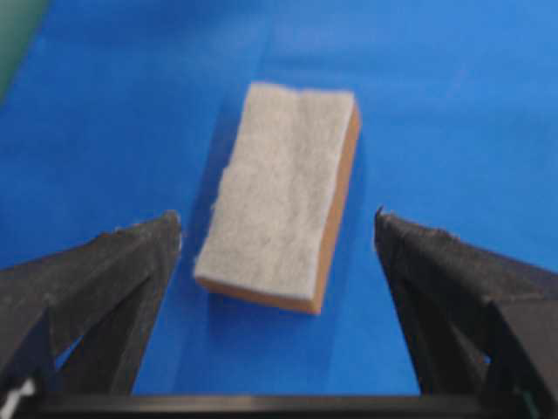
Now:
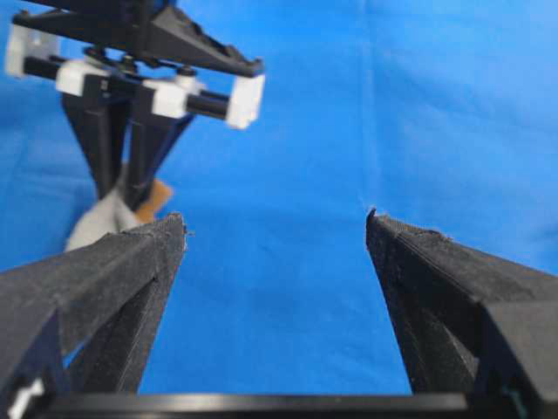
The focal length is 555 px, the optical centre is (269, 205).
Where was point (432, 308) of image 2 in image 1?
on the gripper
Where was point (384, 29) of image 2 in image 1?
out of view
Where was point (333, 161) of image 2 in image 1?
out of view
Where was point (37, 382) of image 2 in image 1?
on the gripper
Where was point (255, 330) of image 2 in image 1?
out of view
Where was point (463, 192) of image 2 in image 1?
out of view
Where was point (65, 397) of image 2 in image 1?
on the gripper
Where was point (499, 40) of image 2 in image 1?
out of view
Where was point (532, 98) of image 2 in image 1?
out of view
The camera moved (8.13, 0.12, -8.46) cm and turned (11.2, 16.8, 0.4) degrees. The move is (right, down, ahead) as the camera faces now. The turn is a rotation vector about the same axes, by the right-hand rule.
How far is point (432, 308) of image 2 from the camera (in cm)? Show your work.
Match in image 1: it moves with the camera, so can't triangulate
Depth ≈ 11.4 cm
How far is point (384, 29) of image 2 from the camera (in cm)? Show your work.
Match in image 1: out of view, so can't triangulate
Depth ≈ 48.3 cm
